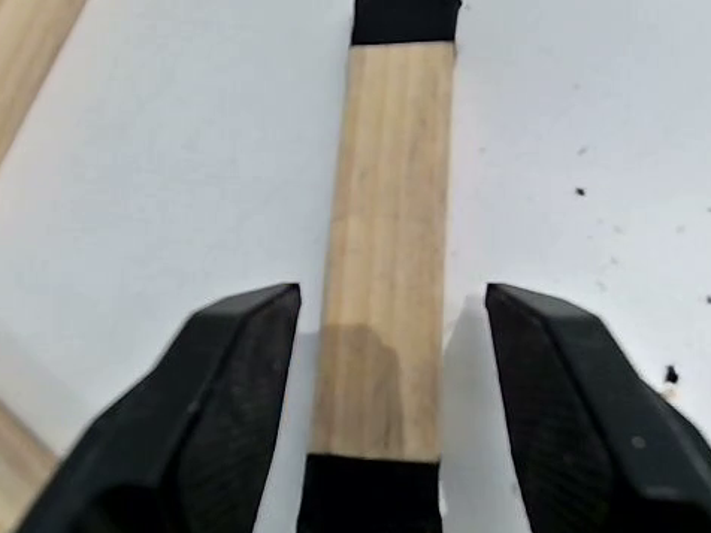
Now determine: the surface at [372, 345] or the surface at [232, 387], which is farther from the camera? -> the surface at [372, 345]
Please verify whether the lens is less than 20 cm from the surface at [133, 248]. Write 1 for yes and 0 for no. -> 1
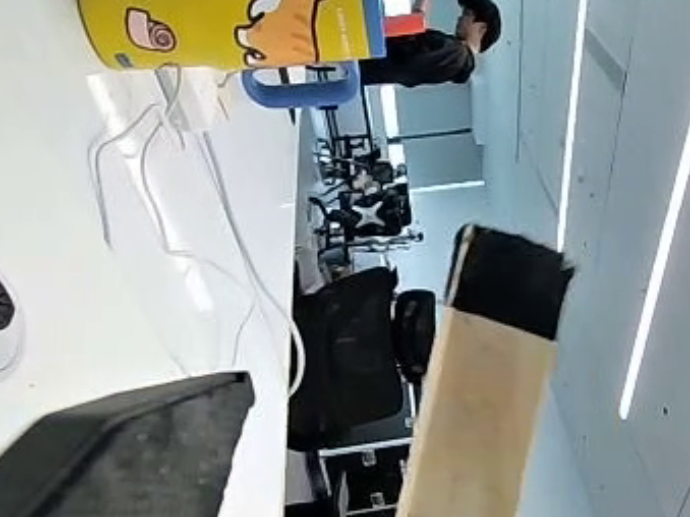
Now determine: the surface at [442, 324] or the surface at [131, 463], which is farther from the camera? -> the surface at [442, 324]
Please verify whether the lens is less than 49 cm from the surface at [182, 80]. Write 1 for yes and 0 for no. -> 0
